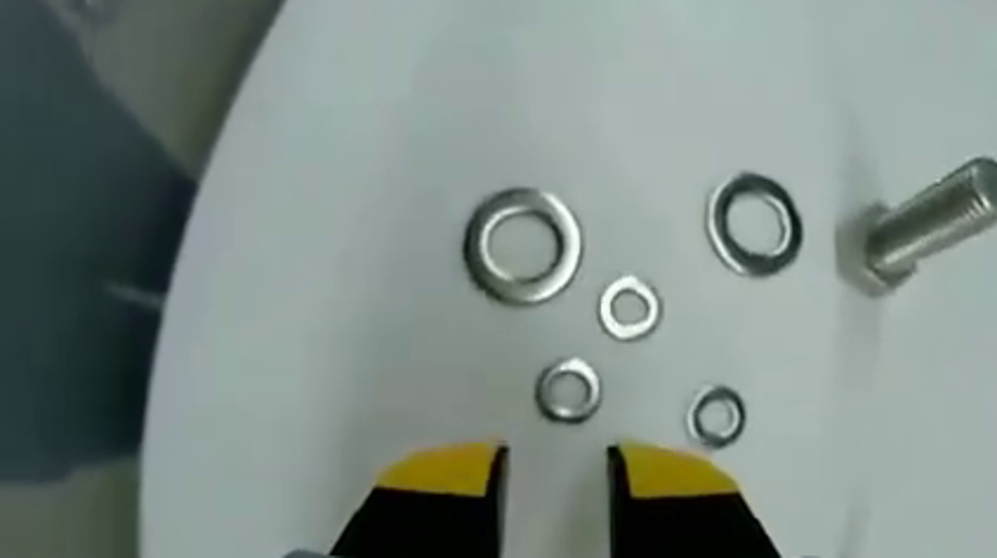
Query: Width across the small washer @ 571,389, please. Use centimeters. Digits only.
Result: 1.8
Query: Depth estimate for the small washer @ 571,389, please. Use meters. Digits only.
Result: 0.139
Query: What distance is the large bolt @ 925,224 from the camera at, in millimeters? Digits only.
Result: 112
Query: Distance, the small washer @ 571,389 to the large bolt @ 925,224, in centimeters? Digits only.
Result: 11.5
